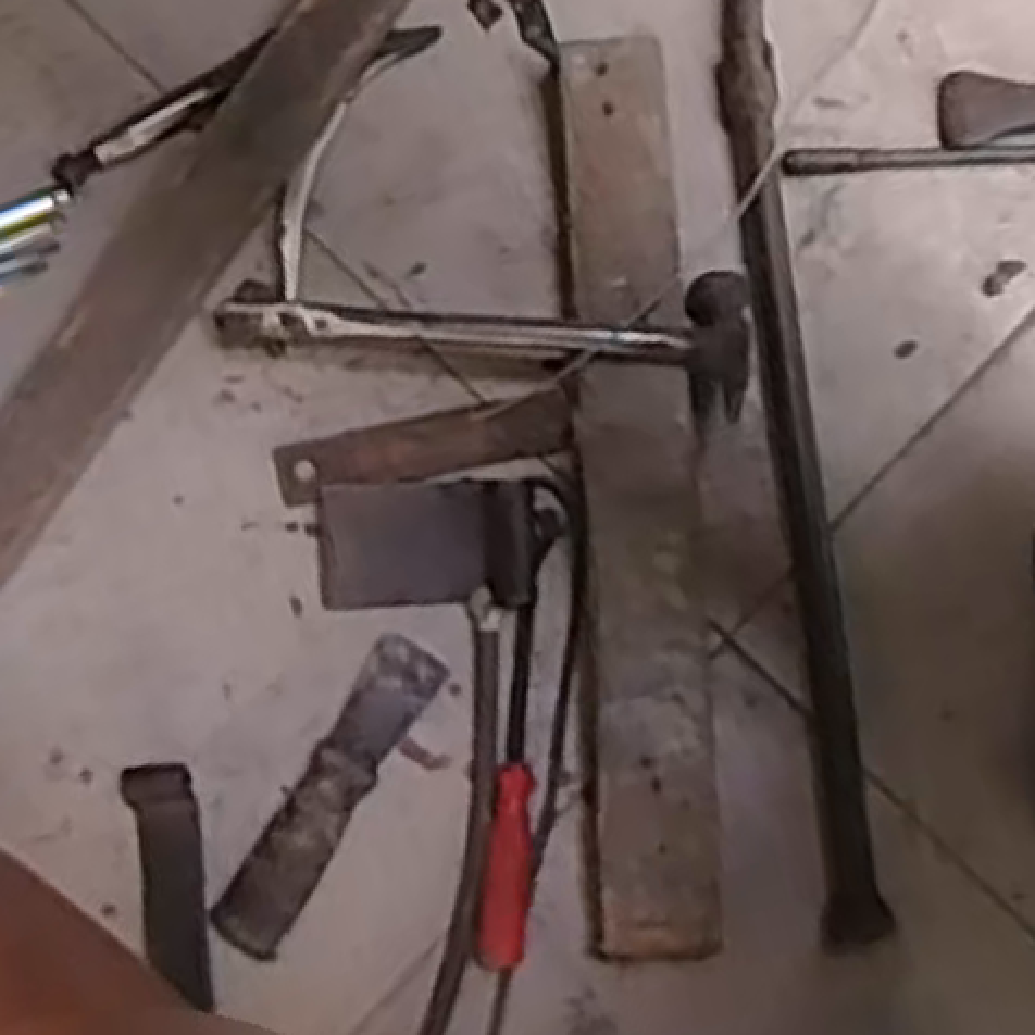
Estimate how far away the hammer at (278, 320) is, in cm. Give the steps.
Opposite edges: (223, 337), (752, 337)
True span across the line of sight: about 26.9 cm
Span in pixels = 752 - 223 = 529 px
Focal length: about 1560 px
Depth = focal length * true span / span in pixels = 1560 * 26.9 / 529 = 79.3 cm
